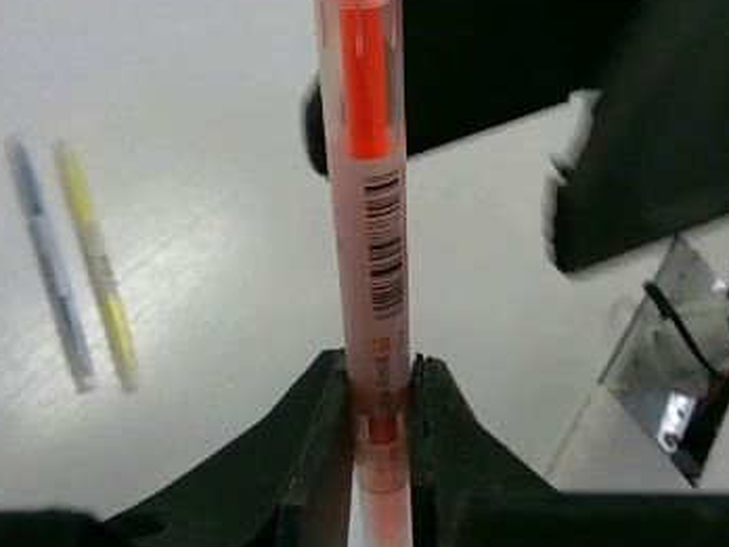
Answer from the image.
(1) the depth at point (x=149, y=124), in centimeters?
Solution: 52.9 centimeters, roughly.
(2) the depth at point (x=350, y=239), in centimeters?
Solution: 11.3 centimeters, roughly.
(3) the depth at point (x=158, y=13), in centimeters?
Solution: 55.8 centimeters, roughly.
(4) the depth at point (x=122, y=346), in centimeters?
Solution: 47.6 centimeters, roughly.
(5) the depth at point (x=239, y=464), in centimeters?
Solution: 9.4 centimeters, roughly.
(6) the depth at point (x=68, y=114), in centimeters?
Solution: 50.4 centimeters, roughly.
